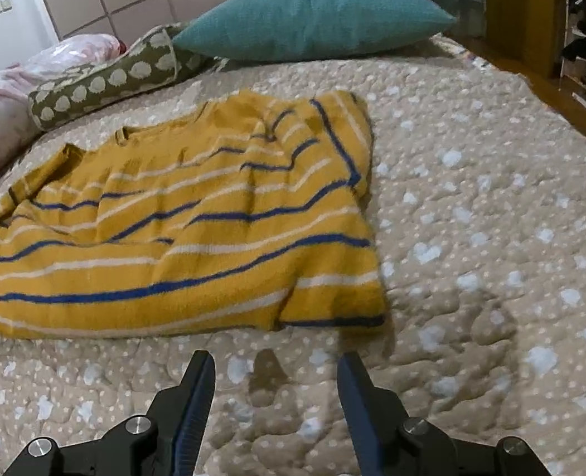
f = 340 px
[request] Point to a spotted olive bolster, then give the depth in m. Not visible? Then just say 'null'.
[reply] x=114, y=78, 0.521 metres
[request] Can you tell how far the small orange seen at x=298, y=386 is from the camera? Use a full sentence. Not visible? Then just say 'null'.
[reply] null
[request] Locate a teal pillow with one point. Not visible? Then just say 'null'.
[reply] x=314, y=17
